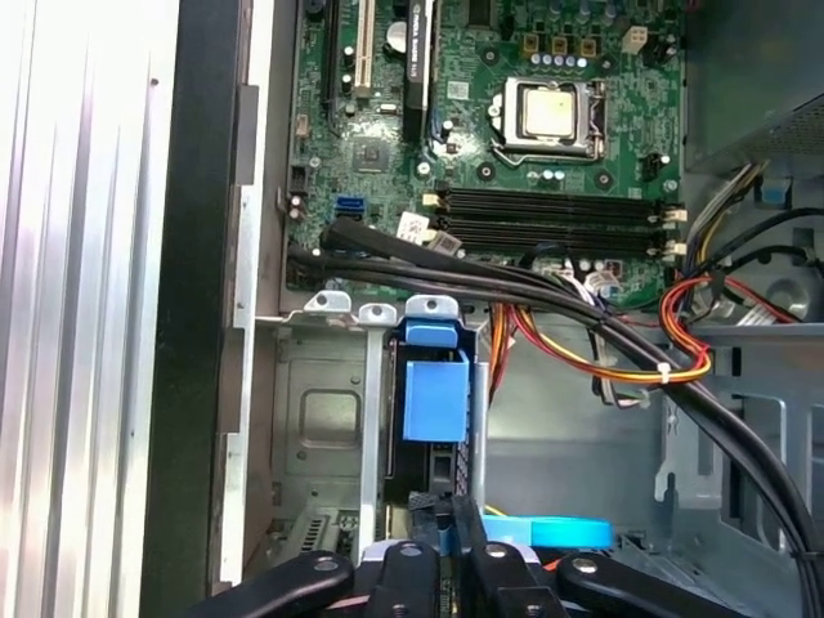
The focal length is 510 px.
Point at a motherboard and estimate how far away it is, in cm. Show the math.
Pixel: (502, 131)
Edges: (291, 144), (679, 153)
Size in the image = sqrt((679 - 291)^2 + (153 - 144)^2) = 388 px
Physical size ≈ 24.6 cm
Depth = focal length * physical size / size in the image = 510 * 24.6 / 388 = 32.3 cm
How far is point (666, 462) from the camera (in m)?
0.27
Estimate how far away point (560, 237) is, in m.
0.31
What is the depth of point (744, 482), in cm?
31.7
